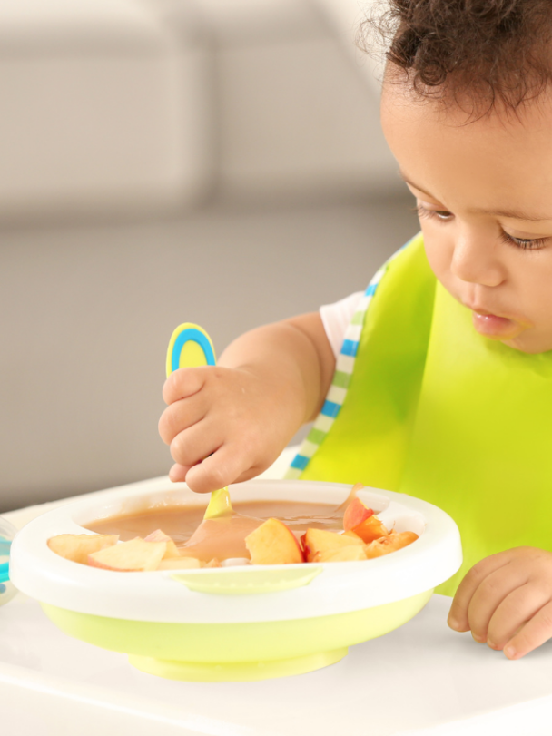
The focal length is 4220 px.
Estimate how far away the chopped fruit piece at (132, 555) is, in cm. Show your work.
Opposite edges: (88, 555), (164, 554)
Actual size ≈ 2.4 cm
Apparent size = √((164 − 88)² + (555 − 554)²) = 76 px
Distance from the camera = focal length × actual size ÷ apparent size = 4220 × 2.4 ÷ 76 = 133.3 cm
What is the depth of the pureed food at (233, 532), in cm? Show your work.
Opposite edges: (49, 548), (410, 532)
Actual size ≈ 11.6 cm
Apparent size = √((410 − 49)² + (548 − 532)²) = 361 px
Distance from the camera = focal length × actual size ÷ apparent size = 4220 × 11.6 ÷ 361 = 135.6 cm
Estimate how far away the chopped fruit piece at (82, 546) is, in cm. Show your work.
Opposite edges: (47, 544), (117, 542)
Actual size ≈ 2.2 cm
Apparent size = √((117 − 47)² + (544 − 542)²) = 70 px
Distance from the camera = focal length × actual size ÷ apparent size = 4220 × 2.2 ÷ 70 = 132.6 cm
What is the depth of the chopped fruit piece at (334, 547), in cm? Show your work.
Opposite edges: (305, 547), (365, 544)
Actual size ≈ 1.9 cm
Apparent size = √((365 − 305)² + (547 − 544)²) = 60 px
Distance from the camera = focal length × actual size ÷ apparent size = 4220 × 1.9 ÷ 60 = 133.6 cm
